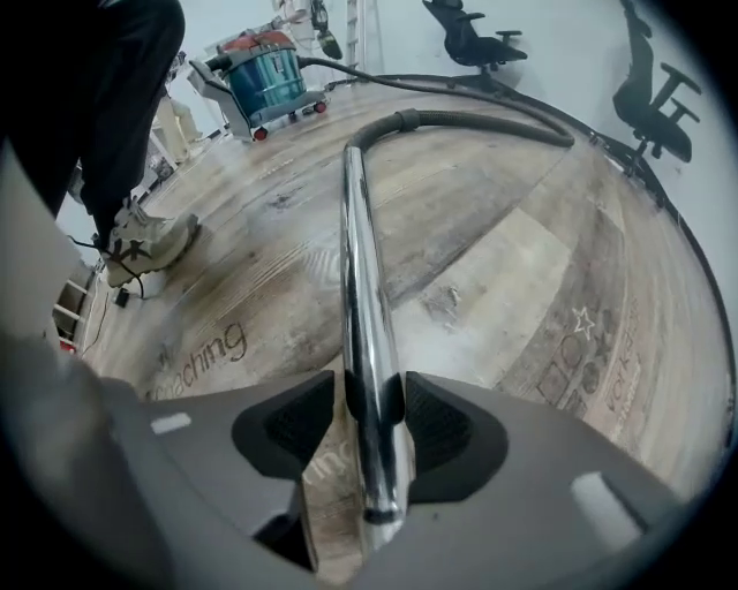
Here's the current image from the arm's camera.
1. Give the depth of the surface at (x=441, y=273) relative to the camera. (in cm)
14.4cm
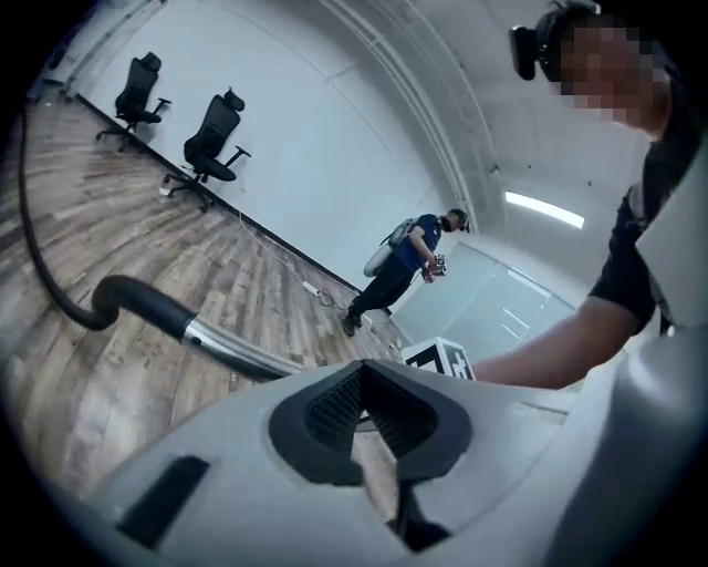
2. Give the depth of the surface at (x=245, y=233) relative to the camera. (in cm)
169.4cm
